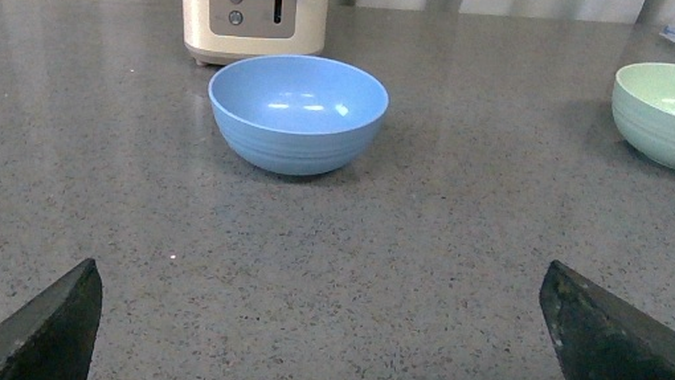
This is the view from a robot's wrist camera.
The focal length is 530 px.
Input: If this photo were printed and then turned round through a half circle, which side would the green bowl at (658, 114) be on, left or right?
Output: Left.
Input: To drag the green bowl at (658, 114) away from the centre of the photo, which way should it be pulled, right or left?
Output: Right.
